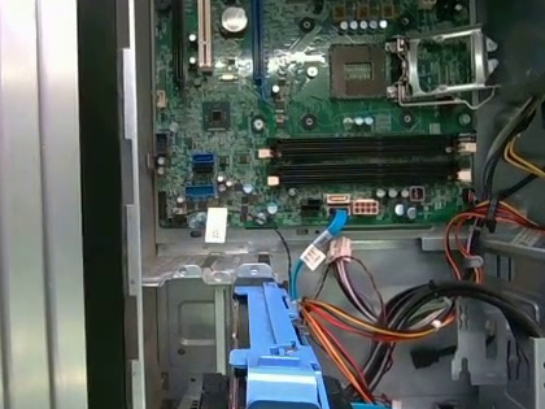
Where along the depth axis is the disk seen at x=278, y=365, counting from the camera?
13.9 cm
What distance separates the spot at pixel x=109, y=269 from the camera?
23.9 cm
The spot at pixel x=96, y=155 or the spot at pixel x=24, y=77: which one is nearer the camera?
The spot at pixel x=96, y=155
